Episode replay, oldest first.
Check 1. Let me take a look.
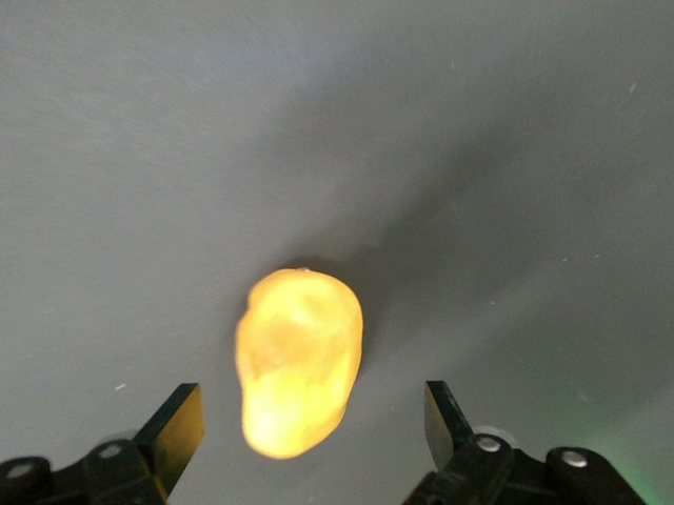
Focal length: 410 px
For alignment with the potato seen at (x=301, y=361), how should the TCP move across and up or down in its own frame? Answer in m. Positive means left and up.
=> (0.007, 0.015)
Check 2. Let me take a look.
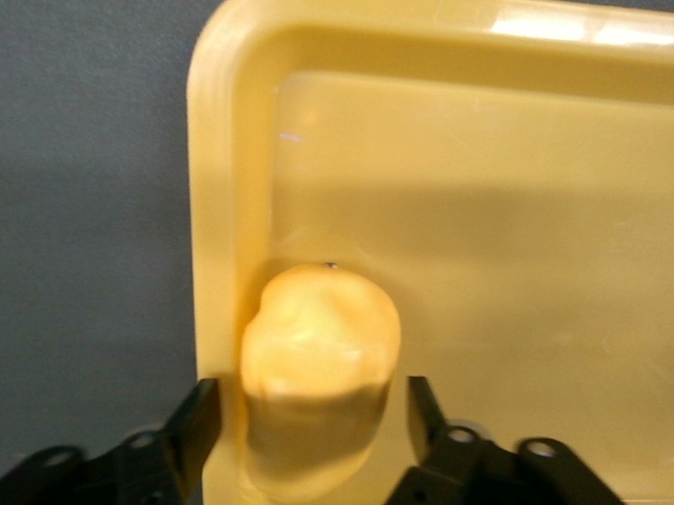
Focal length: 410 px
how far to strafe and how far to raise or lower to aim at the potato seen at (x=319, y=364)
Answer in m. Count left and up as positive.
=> (-0.003, 0.029)
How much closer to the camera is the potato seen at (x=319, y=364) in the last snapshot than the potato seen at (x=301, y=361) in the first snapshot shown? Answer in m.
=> 0.043
